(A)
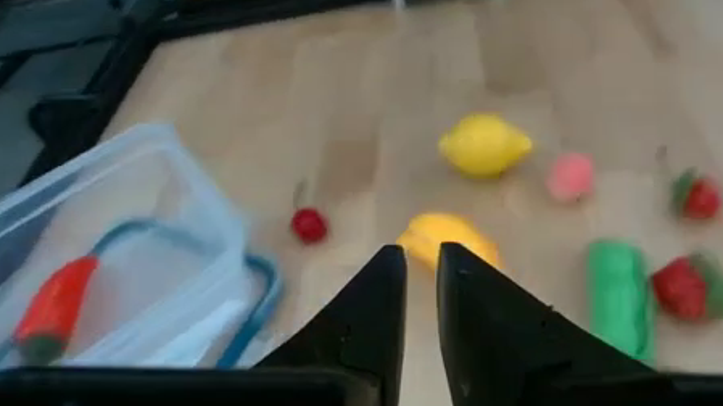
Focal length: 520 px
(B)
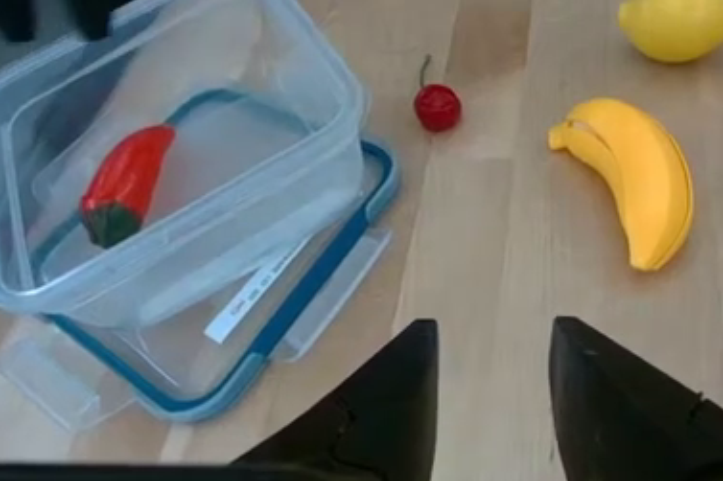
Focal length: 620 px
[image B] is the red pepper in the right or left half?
left

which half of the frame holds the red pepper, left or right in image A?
left

